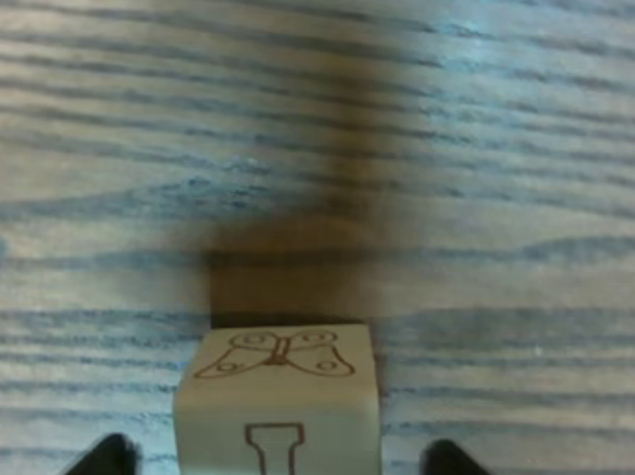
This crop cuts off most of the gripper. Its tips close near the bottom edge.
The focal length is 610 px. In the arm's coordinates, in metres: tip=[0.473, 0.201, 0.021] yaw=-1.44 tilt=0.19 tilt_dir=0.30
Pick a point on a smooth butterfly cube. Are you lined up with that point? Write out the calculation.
Smooth butterfly cube: pixel (276, 397)
Going straight down, the gripper lands at: (293, 468)
Error right in the image ≈ -0.002 m
Error up in the image ≈ 0.015 m
Image right, in the arm's axes = (cos(yaw), sin(yaw)) = (cos(-1.44), sin(-1.44)) = (0.130, -0.991)
Image up, in the arm's axes = (-sin(yaw), cos(yaw)) = (0.991, 0.130)
Move = error right × image right + error up × image up = -0.002 × (0.130, -0.991) + 0.015 × (0.991, 0.130) = (0.015, 0.004) m
New position = tip + move = (0.473, 0.201) + (0.015, 0.004) = (0.488, 0.205) m
Distance to move = √(0.015² + 0.004²) = 0.016 m
Lined up (within 0.02 m)? 0.016 < 0.02, so yes
